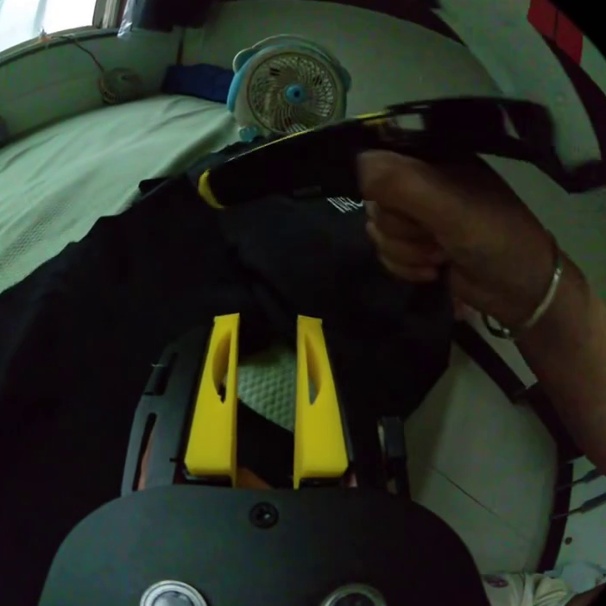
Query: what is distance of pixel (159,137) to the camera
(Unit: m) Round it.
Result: Pixel (159,137) sits about 0.68 m away.
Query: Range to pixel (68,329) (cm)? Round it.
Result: 21 cm from the camera.
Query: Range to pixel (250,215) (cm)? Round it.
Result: Depth: 35 cm.
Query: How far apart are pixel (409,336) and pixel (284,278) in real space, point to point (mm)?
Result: My estimate is 184 mm.
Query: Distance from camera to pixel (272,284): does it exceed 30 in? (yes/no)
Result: No.
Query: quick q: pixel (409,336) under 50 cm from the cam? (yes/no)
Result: Yes.
